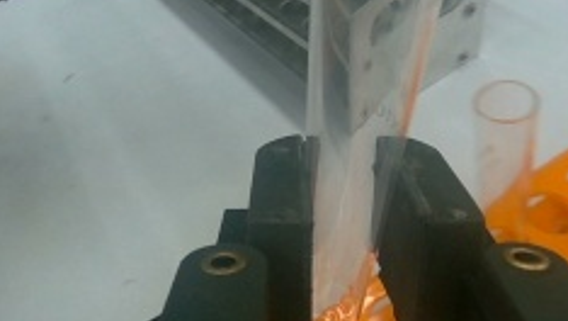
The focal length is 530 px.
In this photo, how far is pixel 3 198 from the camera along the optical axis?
0.296 metres

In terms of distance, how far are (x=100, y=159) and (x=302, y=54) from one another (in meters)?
0.129

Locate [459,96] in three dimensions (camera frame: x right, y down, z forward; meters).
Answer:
(0.100, -0.036, 0.297)

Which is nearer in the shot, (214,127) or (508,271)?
(508,271)

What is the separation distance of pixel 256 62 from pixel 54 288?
18.1 centimetres

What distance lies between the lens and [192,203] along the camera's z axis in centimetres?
27.3

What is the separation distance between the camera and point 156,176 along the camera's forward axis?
28.9 centimetres

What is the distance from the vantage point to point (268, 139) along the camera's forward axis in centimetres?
29.6

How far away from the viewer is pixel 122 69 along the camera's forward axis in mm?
363

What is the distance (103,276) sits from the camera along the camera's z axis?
250 mm

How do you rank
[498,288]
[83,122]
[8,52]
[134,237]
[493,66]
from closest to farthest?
[498,288], [134,237], [493,66], [83,122], [8,52]

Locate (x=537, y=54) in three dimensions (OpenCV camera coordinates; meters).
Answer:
(0.151, -0.063, 0.310)

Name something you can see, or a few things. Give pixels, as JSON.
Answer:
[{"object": "clear test tube", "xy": [375, 52]}]

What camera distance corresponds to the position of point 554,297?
6.2cm

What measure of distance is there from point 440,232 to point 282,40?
24.7 cm

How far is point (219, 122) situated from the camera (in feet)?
1.023

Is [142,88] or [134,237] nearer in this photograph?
[134,237]

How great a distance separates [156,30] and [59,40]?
0.245ft
